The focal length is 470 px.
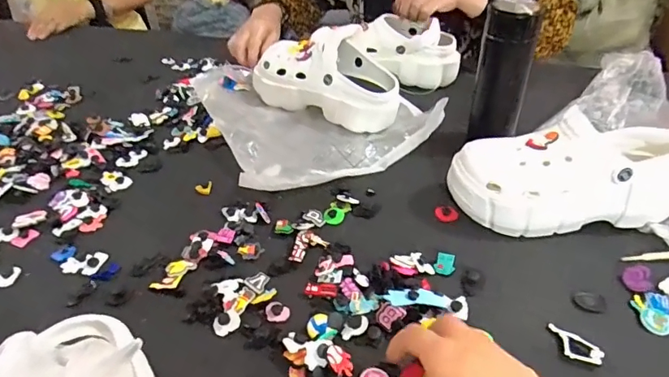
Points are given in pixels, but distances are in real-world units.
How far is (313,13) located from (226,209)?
67.8 cm

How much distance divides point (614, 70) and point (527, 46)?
0.27m

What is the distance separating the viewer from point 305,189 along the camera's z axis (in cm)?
59.6

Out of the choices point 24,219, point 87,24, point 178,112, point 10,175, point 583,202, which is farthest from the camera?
point 87,24

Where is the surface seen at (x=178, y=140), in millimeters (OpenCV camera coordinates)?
(-235, -73, 706)

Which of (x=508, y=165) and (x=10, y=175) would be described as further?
(x=10, y=175)

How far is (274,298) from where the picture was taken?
462 mm

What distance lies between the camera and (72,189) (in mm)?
600

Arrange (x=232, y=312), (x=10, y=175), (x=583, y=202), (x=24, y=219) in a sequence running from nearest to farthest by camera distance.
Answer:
(x=232, y=312) < (x=583, y=202) < (x=24, y=219) < (x=10, y=175)

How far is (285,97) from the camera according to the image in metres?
0.75

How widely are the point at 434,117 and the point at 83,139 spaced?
50.9 centimetres

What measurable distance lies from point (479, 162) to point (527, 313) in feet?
0.53

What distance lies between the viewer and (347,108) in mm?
689

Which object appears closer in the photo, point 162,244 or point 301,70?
point 162,244

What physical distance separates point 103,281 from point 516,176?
446mm

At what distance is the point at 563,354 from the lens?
40.6 centimetres

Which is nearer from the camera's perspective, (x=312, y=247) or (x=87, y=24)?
(x=312, y=247)

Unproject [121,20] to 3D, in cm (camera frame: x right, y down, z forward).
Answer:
(-56.5, -44.4, 124.4)

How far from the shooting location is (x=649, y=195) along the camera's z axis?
0.50 metres

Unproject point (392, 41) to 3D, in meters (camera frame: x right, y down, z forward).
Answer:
(0.096, -0.245, 0.780)

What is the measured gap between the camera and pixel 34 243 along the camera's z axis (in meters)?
0.54

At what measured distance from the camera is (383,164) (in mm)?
634

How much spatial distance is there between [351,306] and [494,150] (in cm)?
23.3
